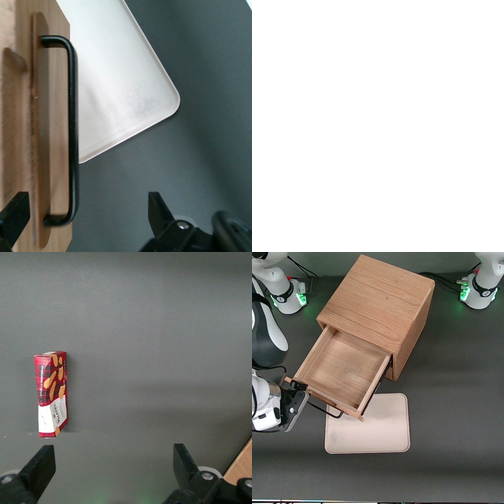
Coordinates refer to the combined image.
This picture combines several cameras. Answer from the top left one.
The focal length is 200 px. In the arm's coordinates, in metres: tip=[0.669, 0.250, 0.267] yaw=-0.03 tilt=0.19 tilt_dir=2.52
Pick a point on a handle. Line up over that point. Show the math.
Handle: at (73, 131)
Going straight down, the gripper lands at: (116, 148)
Gap right in the picture ≈ -0.013 m
Gap up in the picture ≈ 0.049 m
Picture right, in the arm's axes = (cos(yaw), sin(yaw)) = (cos(-0.03), sin(-0.03)) = (1.000, -0.030)
Picture up, in the arm's axes = (-sin(yaw), cos(yaw)) = (0.030, 1.000)
Move = gap right × picture right + gap up × picture up = -0.013 × (1.000, -0.030) + 0.049 × (0.030, 1.000) = (-0.012, 0.049) m
Goal = tip + move = (0.669, 0.250) + (-0.012, 0.049) = (0.657, 0.299) m
Distance to move = √((-0.012)² + 0.049²) = 0.050 m
Lined up already (within 0.02 m)? 0.050 ≥ 0.02, so no
